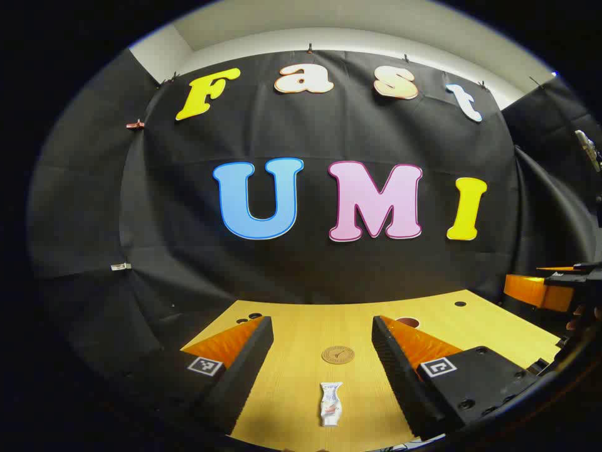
The depth of the spot at pixel (353, 281) minus the depth of the spot at pixel (472, 346) comes out to 0.427m.
The range from the camera to the wooden desktop at pixel (300, 376) is 0.349m.
Between the round coaster at pixel (338, 355) and the spot at pixel (323, 326), the nearer to the camera turns out to be the round coaster at pixel (338, 355).
Relative to the camera, the spot at pixel (485, 245) sits at a depth of 0.625m.
